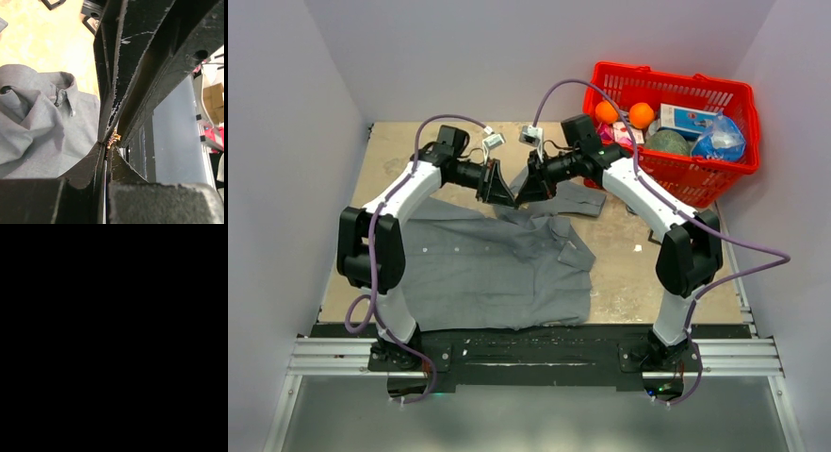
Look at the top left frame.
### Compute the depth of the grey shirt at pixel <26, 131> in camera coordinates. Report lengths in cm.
~20.9cm

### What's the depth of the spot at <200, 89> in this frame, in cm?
~127.2cm

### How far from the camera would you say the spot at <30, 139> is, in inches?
~9.1in

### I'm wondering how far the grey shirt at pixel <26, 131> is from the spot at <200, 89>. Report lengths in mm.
~1302mm

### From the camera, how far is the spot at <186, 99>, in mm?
~890mm

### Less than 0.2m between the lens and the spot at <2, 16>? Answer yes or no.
no

